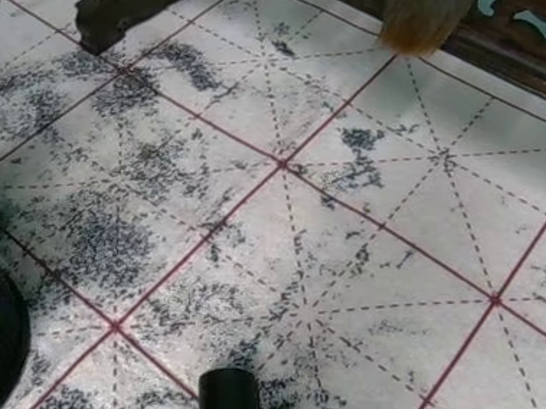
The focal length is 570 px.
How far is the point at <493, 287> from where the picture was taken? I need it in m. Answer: It's about 0.224 m away.
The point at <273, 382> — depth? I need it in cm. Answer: I'd estimate 19.4 cm.
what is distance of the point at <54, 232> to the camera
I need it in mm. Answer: It's 222 mm away.
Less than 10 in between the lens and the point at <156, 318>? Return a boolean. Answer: True
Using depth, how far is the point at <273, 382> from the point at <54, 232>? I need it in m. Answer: Close to 0.106 m.
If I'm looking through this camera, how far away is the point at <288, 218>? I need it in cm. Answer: About 23.6 cm from the camera.
